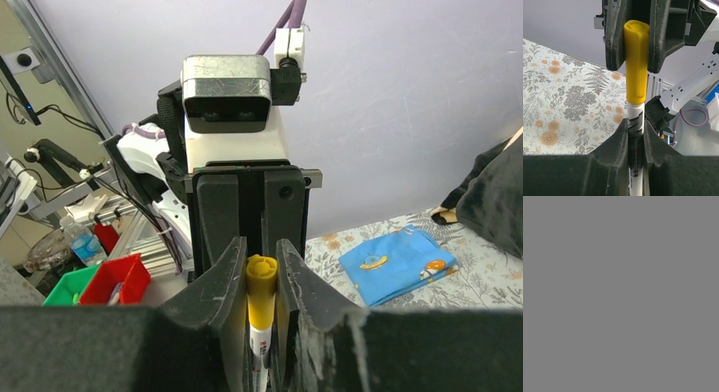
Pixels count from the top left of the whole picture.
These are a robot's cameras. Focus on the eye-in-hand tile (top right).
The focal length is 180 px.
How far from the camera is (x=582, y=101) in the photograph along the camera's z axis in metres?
0.620

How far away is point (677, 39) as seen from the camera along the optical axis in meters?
0.131

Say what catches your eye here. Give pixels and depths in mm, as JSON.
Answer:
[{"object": "yellow pen cap", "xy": [636, 61], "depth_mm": 84}, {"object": "white pen", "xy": [635, 134], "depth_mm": 110}]

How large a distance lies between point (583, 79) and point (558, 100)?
0.138 m

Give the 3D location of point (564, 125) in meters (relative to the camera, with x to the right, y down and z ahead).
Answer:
(-0.166, 0.081, 0.543)

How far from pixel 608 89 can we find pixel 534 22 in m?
0.423

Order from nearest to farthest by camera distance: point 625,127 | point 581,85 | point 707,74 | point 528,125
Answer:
point 625,127 → point 707,74 → point 528,125 → point 581,85

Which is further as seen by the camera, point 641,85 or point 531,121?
point 531,121

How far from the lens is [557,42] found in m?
0.809

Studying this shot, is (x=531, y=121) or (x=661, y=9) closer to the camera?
(x=661, y=9)

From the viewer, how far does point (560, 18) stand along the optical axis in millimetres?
730

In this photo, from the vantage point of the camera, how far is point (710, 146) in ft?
2.119

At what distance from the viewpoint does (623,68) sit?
818 millimetres

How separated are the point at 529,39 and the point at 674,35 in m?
0.772

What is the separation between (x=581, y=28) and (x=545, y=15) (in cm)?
14.6

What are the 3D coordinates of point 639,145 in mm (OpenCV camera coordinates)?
(12, 31, 113)

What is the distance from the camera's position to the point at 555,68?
69.0 centimetres

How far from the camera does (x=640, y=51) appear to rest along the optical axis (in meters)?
0.080
